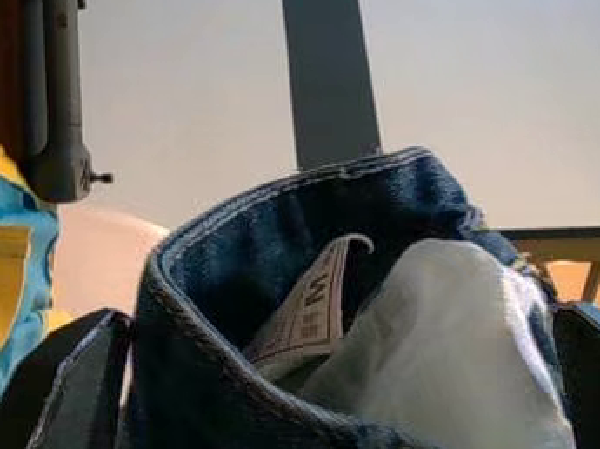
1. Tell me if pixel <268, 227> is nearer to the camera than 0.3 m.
Yes.
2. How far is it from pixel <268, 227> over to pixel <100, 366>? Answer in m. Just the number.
0.055
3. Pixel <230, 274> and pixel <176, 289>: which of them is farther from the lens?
pixel <230, 274>
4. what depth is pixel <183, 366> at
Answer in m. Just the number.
0.104
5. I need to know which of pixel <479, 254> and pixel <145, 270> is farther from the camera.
pixel <479, 254>
